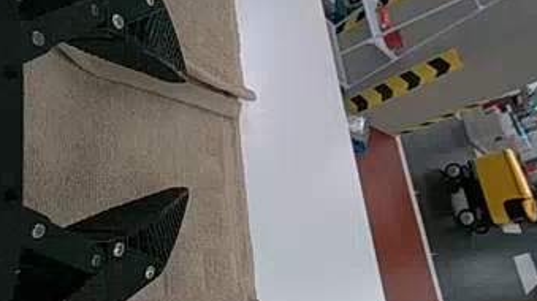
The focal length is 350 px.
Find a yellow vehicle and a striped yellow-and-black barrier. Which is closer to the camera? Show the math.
Yellow vehicle: at (491, 179), depth ≈ 359.0 cm
Striped yellow-and-black barrier: at (433, 68), depth ≈ 211.0 cm
Depths: 211.0 < 359.0
Answer: striped yellow-and-black barrier
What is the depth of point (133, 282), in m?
0.147
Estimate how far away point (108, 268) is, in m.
0.133
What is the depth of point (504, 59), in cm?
208.7
